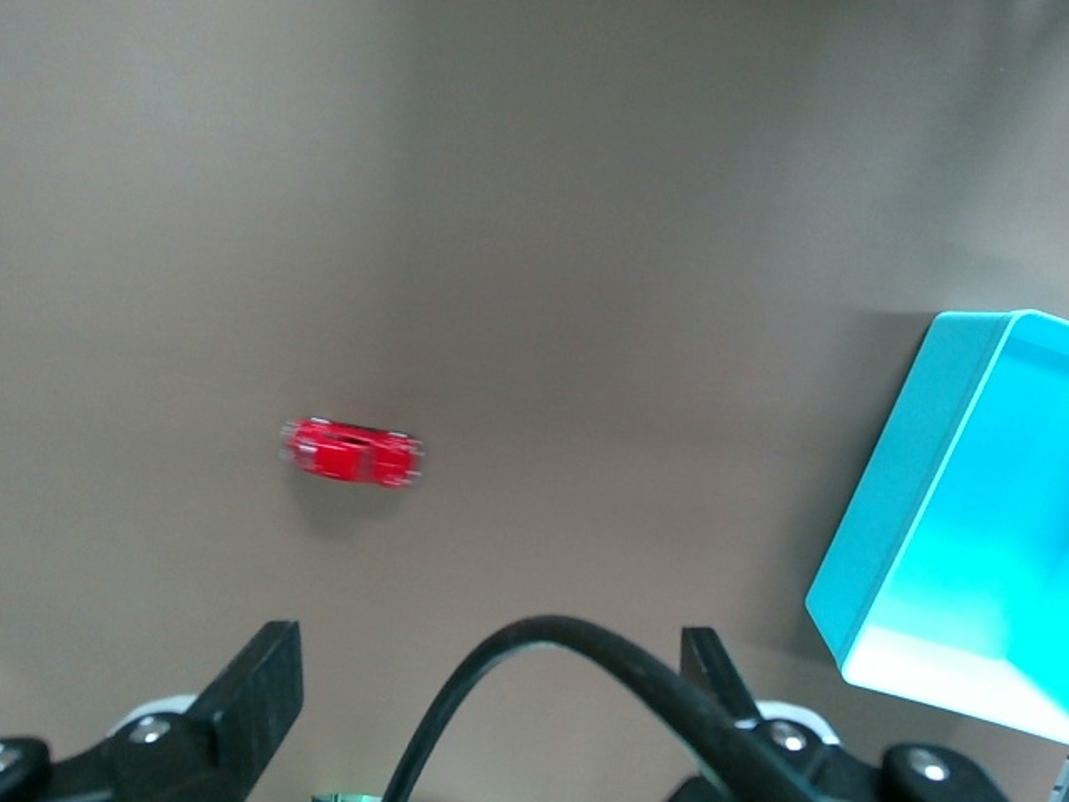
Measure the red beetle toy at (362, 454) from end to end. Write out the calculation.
Actual size ≈ 11.3 cm
Edge pixels: (283, 441), (418, 464)
Size in the image = √((418 - 283)² + (464 - 441)²) = 137 px
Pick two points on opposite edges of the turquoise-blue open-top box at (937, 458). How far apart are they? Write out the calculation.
Actual size ≈ 31.8 cm
Edge pixels: (937, 316), (937, 705)
Size in the image = 705 - 316 = 389 px
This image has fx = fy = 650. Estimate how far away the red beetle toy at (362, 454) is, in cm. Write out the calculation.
Distance = focal length · actual size / size in the image = 650 · 11.3 / 137 = 53.6 cm
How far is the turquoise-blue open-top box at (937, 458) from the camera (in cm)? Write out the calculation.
Distance = focal length · actual size / size in the image = 650 · 31.8 / 389 = 53.1 cm
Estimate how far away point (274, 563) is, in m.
0.559
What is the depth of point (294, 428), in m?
0.529
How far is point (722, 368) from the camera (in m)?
0.523
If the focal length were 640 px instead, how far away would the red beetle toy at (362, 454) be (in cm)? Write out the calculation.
Distance = focal length · actual size / size in the image = 640 · 11.3 / 137 = 52.8 cm
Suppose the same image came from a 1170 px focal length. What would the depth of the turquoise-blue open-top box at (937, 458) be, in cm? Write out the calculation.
Distance = focal length · actual size / size in the image = 1170 · 31.8 / 389 = 95.6 cm
